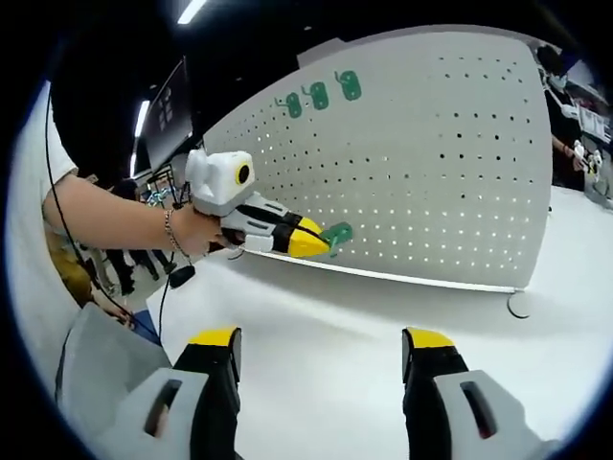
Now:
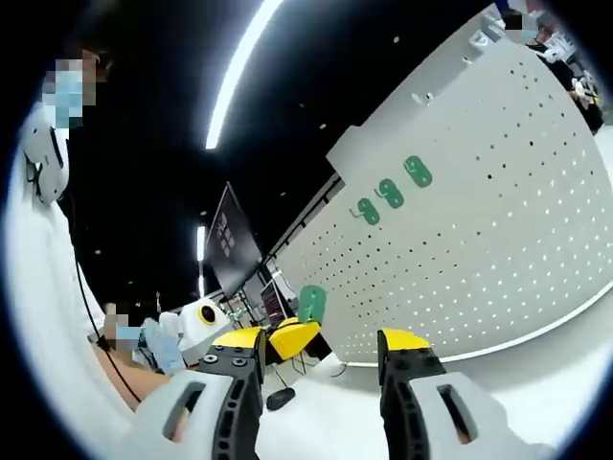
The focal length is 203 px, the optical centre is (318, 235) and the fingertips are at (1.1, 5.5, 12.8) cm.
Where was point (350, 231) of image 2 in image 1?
[272, 119]
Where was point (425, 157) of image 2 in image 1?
[363, 77]
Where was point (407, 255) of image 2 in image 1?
[321, 158]
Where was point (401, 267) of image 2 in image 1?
[309, 164]
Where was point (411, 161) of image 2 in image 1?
[348, 74]
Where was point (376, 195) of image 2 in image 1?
[303, 92]
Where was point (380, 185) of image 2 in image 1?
[312, 86]
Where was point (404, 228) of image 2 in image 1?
[324, 131]
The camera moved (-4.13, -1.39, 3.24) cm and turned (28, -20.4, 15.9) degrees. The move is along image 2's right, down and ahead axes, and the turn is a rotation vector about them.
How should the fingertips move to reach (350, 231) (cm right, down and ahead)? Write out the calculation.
Match in image 1: (272, 119)
Lens distortion: too large to triangulate
Estimated depth ≈ 34.9 cm
Right of the camera = (x - centre x) * depth / focal length = (350 - 318) * 34.9 / 203 = 5.5 cm
Down from the camera = (y - centre y) * depth / focal length = (231 - 235) * 34.9 / 203 = -0.7 cm
From the fingertips = (right, down, depth) - fingertips = (5.5, -0.7, 34.9) - (1.1, 5.5, 12.8) = (4.4, -6.2, 22.1) cm
Between the fingers? no
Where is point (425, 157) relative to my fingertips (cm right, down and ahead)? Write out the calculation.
Match in image 1: (363, 77)
Lens distortion: too large to triangulate
Estimated depth ≈ 22.1 cm
Right of the camera ≈ 13.8 cm
Down from the camera ≈ -10.0 cm
From the fingertips = (right, down, depth) - fingertips = (13.8, -10.0, 22.1) - (1.1, 5.5, 12.8) = (12.7, -15.5, 9.3) cm
Between the fingers? no
